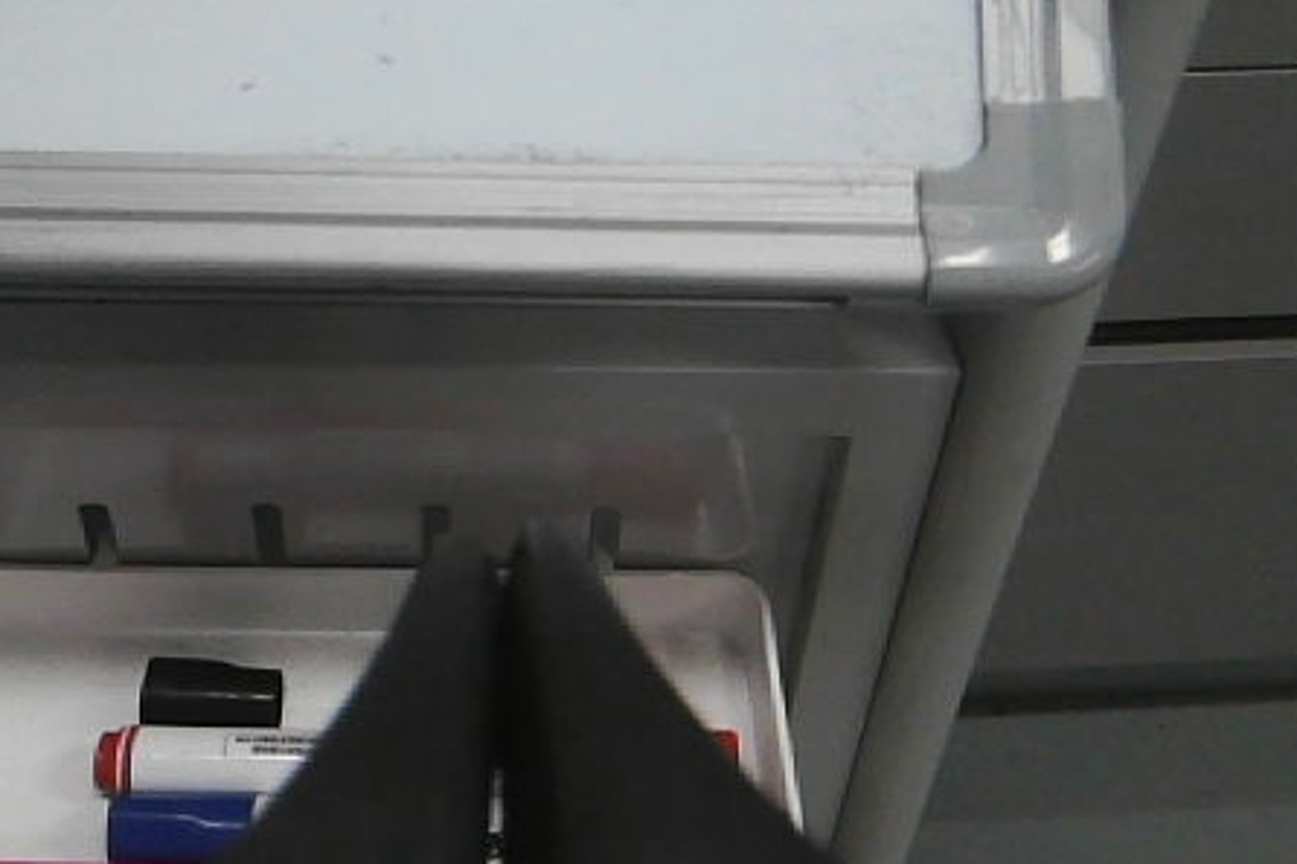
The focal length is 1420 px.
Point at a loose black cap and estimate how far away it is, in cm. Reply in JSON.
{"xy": [213, 688], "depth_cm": 33.6}
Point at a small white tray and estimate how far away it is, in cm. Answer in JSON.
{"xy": [13, 632], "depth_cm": 35.3}
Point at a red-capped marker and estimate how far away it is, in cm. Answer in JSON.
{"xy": [202, 760], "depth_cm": 31.8}
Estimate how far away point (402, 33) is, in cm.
23.3
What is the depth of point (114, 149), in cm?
22.8
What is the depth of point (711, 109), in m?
0.230
